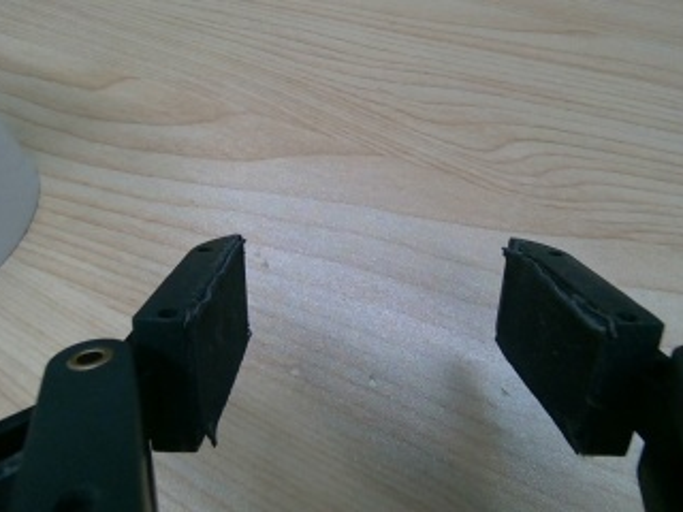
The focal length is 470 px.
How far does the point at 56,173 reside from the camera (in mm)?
163

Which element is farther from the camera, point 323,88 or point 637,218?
point 323,88

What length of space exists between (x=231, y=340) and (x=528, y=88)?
0.15 meters

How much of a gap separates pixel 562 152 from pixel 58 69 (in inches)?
8.02

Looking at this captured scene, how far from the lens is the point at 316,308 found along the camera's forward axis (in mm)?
132

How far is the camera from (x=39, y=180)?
0.530 feet

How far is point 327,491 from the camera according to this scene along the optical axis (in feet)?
0.35

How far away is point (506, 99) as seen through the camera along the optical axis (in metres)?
0.17

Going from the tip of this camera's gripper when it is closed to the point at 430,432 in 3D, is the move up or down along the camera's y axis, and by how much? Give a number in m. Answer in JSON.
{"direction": "down", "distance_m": 0.037}

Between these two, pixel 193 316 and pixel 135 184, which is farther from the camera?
pixel 135 184

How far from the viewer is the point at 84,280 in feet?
0.46

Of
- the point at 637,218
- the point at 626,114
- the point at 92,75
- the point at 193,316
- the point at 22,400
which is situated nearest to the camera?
the point at 193,316

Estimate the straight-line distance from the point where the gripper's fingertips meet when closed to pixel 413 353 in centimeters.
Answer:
2.6

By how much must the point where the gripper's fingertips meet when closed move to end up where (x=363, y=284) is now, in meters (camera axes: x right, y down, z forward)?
(-0.001, 0.002, 0.023)

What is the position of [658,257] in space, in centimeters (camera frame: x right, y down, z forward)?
(9.3, 0.0, 13.7)

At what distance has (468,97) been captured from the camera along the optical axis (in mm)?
174

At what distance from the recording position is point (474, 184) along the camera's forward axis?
0.15 meters

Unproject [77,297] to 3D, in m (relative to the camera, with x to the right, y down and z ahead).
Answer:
(-0.079, 0.012, 0.137)

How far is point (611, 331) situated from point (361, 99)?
13.3 centimetres

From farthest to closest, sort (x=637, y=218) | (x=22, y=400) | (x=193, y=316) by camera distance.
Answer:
(x=637, y=218) → (x=22, y=400) → (x=193, y=316)

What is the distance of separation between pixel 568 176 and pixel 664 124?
1.75 inches

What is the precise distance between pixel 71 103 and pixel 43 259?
0.07 m

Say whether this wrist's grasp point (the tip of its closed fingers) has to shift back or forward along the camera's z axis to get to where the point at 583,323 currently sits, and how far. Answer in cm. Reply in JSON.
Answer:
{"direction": "back", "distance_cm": 4.0}

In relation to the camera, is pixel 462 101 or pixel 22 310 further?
pixel 462 101

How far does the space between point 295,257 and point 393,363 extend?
0.143 ft

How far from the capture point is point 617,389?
0.230 ft

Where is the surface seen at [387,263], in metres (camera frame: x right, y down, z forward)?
(0.014, 0.002, 0.139)
